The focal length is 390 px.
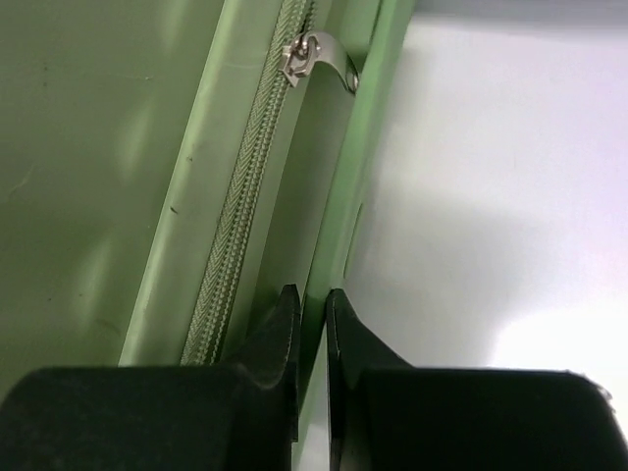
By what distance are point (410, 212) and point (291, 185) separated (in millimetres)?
98

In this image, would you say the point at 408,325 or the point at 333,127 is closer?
the point at 333,127

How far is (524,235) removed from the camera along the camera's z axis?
7.75 inches

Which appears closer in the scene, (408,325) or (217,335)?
(217,335)

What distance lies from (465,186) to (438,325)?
0.077m

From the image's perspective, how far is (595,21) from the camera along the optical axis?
20.3 centimetres

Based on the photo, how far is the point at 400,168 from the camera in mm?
225

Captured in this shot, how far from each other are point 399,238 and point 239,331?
11.8 centimetres

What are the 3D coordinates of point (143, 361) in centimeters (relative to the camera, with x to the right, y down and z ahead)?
(-5.7, 3.9, 12.4)

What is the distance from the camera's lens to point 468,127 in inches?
8.48

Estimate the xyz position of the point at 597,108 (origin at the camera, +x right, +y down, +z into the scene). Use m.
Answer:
(0.141, -0.067, 0.195)

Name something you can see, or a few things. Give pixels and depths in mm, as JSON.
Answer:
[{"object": "zipper", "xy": [240, 197], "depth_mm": 127}]

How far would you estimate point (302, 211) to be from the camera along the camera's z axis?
0.145m

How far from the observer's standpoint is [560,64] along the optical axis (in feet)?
0.669

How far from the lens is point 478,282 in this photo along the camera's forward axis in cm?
20.1

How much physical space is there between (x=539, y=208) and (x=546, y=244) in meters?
0.019

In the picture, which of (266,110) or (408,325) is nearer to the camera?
(266,110)

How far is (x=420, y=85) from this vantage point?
22.9 centimetres
